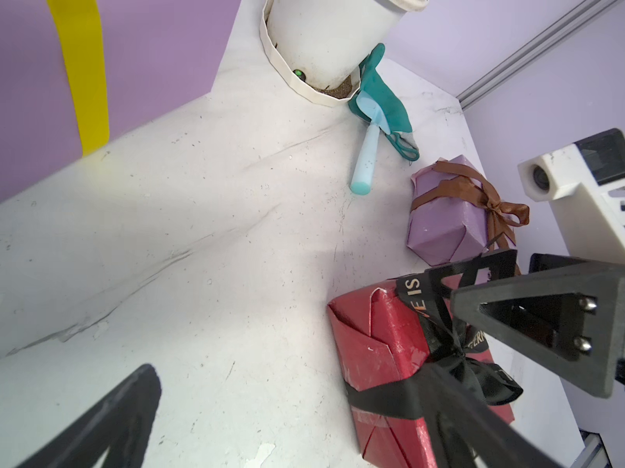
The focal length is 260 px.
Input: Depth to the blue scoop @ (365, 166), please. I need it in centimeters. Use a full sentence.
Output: Along the camera's viewing axis, the blue scoop @ (365, 166) is 35 centimeters out.
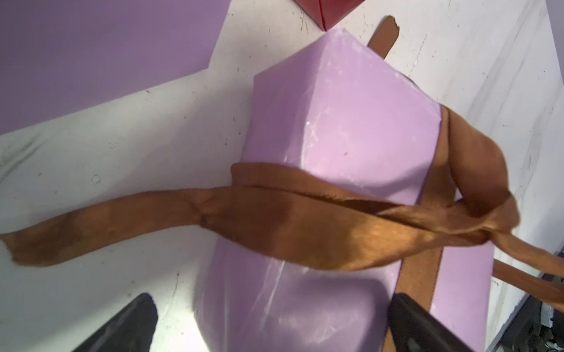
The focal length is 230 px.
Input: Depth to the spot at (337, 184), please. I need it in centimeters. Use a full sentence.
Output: Along the camera's viewing axis, the spot at (337, 184) is 8 centimeters out.
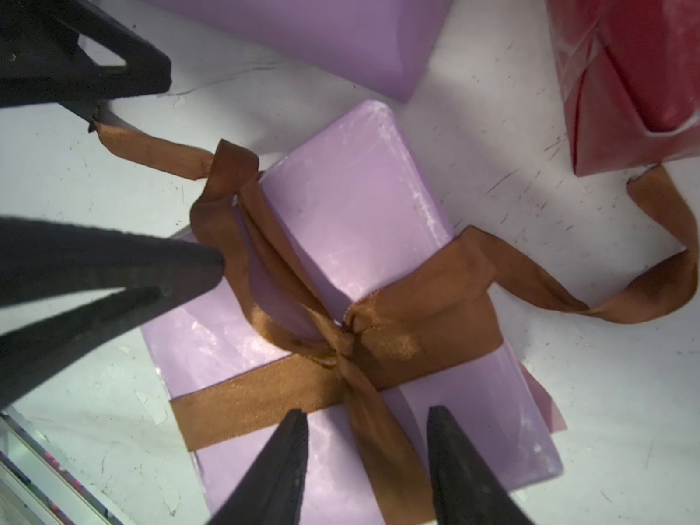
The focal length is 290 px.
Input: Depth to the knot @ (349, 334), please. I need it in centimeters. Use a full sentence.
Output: Along the camera's viewing axis, the knot @ (349, 334) is 10 centimeters out.
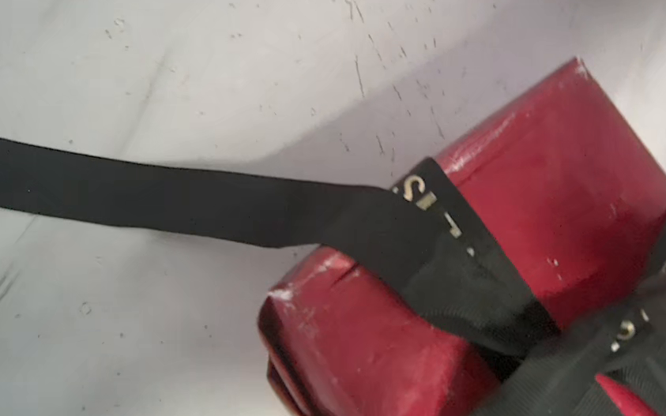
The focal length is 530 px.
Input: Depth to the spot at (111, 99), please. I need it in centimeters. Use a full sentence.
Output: Along the camera's viewing axis, the spot at (111, 99) is 23 centimeters out.
